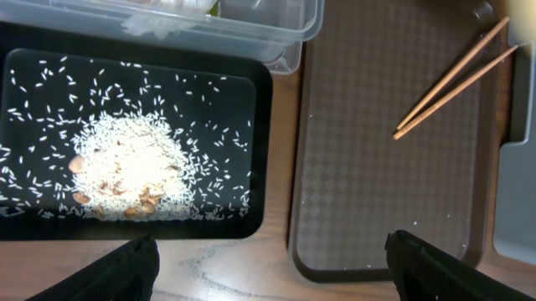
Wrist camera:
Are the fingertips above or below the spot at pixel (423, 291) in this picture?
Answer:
above
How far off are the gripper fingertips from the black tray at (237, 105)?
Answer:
9.4 inches
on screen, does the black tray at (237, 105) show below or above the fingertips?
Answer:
above
